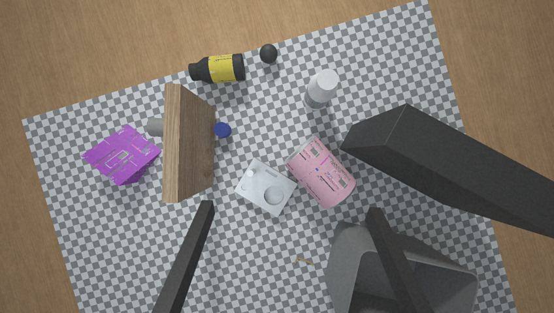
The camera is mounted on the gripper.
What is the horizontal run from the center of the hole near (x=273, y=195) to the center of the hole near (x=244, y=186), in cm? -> 5.6 centimetres
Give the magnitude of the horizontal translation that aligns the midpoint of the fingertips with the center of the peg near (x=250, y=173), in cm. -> 5.6 centimetres
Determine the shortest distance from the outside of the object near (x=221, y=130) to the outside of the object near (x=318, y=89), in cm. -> 14.7 centimetres
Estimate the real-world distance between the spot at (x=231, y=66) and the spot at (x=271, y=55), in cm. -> 7.4 centimetres
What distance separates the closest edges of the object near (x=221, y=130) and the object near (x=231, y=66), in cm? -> 7.1 centimetres
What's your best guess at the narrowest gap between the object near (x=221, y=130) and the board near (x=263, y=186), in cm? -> 6.3 centimetres
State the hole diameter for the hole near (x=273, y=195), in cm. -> 3.7 centimetres
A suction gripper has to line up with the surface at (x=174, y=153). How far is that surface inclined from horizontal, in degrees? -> 0°
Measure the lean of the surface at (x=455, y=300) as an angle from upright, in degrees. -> 0°
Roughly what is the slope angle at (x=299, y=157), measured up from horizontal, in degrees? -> 17°
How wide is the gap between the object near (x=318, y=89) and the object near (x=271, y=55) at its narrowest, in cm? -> 7.8 centimetres
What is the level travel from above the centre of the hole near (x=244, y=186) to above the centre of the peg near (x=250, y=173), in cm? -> 3.3 centimetres
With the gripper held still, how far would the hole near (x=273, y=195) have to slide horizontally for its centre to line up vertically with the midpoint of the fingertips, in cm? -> 4.3 centimetres
